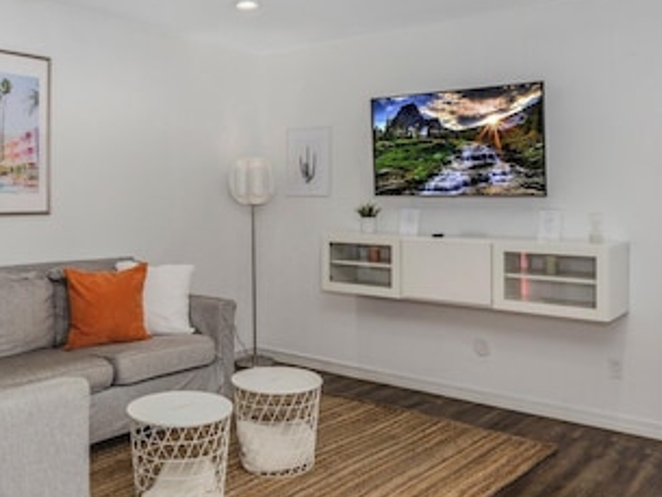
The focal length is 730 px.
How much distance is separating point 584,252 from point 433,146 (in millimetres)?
1178

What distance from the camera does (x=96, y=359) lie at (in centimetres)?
348

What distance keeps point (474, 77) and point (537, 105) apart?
1.77 feet

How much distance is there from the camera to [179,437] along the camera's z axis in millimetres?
2873

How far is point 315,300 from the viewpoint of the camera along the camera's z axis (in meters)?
5.39

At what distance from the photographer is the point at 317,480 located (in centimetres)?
322

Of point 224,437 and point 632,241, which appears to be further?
point 632,241

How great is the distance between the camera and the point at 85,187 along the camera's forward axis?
4360mm

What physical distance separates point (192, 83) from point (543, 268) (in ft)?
8.73

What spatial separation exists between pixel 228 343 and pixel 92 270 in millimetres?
904

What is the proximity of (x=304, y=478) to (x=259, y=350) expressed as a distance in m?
2.49

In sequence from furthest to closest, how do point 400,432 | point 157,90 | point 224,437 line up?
point 157,90 → point 400,432 → point 224,437

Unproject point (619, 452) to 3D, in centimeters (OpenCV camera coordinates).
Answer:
(144, 103, 378)

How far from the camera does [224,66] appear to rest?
5.33 meters

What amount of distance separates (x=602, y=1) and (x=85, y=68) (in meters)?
2.98

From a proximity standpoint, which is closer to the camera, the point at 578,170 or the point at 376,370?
the point at 578,170

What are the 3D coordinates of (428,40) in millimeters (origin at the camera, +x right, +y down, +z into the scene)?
(614, -1335, 4765)

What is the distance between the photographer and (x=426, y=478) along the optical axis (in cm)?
331

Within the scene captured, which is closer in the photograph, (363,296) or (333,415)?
(333,415)

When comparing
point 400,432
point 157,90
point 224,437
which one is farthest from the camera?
point 157,90

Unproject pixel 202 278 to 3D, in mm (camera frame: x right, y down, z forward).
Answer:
(-924, 219, 5149)

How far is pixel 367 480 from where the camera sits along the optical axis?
325cm

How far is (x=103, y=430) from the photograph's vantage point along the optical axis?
3.46 metres
